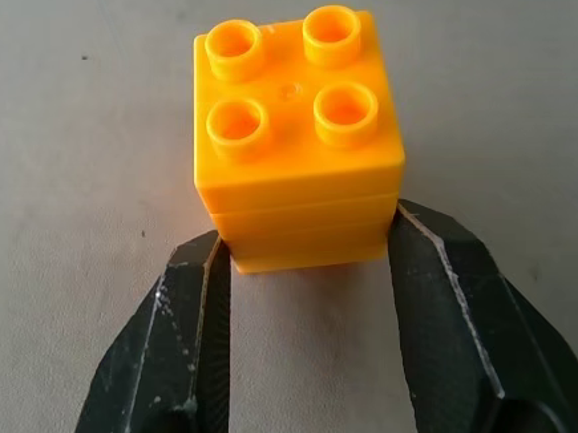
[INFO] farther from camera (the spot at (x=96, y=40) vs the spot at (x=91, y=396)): the spot at (x=96, y=40)
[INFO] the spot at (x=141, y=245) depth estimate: 11.3 cm
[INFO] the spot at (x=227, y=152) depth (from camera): 8.1 cm
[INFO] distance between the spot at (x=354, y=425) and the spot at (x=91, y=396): 5.4 cm
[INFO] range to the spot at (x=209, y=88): 9.1 cm
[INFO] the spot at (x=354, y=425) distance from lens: 9.8 cm
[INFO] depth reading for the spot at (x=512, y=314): 6.5 cm
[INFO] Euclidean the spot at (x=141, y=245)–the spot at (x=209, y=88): 4.1 cm
